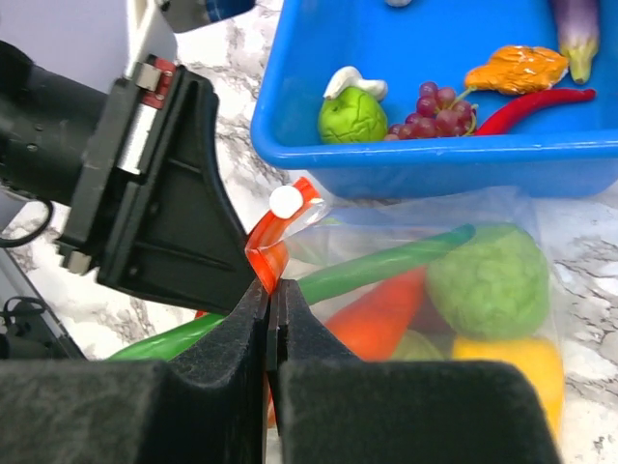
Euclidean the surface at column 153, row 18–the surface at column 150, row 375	16.7 centimetres
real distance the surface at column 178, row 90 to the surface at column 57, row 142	5.4 centimetres
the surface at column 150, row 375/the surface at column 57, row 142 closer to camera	the surface at column 150, row 375
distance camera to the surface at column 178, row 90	17.0 centimetres
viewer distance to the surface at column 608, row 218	34.7 centimetres
